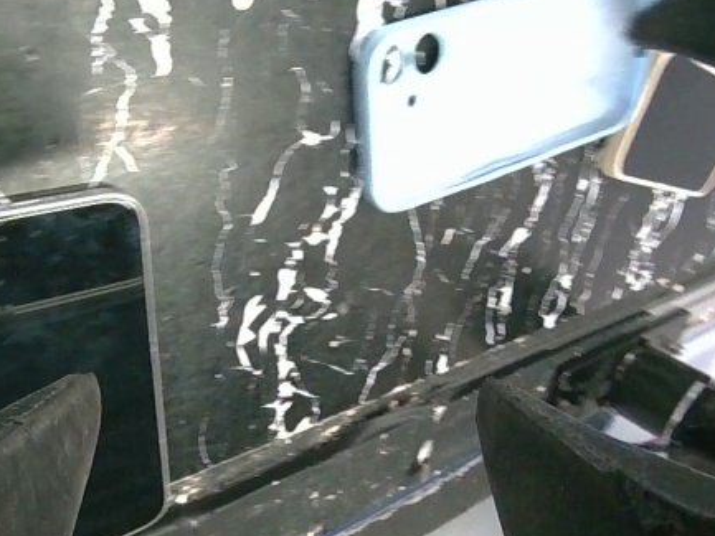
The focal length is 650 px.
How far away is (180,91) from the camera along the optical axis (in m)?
0.208

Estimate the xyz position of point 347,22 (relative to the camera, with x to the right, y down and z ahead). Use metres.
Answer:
(-0.004, -0.089, 0.242)

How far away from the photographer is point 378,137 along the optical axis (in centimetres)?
26.8

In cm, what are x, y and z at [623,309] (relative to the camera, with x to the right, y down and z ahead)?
(20.6, 3.3, 52.3)

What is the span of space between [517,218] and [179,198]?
0.210 metres

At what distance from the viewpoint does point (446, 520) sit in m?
0.474

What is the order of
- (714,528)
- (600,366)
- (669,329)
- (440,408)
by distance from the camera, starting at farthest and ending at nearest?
(669,329) → (600,366) → (440,408) → (714,528)

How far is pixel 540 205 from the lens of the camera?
1.245 feet

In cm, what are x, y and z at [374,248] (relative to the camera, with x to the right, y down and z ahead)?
(0.7, -0.9, 30.1)

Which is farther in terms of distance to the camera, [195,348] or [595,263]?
[595,263]

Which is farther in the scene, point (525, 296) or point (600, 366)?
point (600, 366)

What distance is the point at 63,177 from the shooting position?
19.3 cm

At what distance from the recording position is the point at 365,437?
36.7 centimetres

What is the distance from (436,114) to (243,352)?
5.16 inches

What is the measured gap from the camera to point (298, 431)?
31.9cm

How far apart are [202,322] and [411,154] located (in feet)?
0.378

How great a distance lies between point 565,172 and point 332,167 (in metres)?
0.174

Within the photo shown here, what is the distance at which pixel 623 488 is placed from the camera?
0.087 m

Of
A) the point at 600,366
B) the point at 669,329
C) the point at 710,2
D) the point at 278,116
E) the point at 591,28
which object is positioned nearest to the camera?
the point at 278,116

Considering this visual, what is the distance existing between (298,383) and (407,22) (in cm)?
16.3

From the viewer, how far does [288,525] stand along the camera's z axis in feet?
1.162

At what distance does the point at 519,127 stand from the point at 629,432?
0.370 metres

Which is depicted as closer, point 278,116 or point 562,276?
point 278,116
